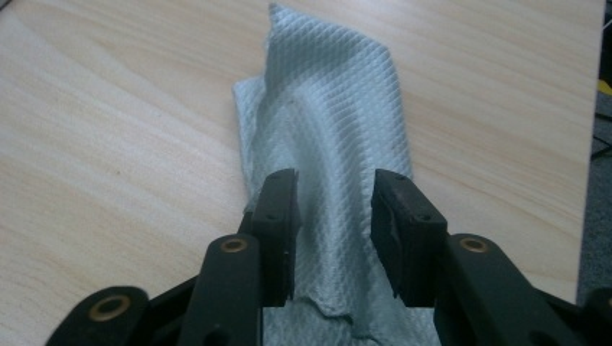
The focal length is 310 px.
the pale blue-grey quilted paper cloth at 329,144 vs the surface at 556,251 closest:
pale blue-grey quilted paper cloth at 329,144
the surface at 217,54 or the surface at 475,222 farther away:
surface at 217,54
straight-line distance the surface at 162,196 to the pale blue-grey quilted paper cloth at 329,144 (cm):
6.8
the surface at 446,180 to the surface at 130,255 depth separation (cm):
2.0
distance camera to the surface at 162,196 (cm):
12.1
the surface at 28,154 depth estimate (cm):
12.3
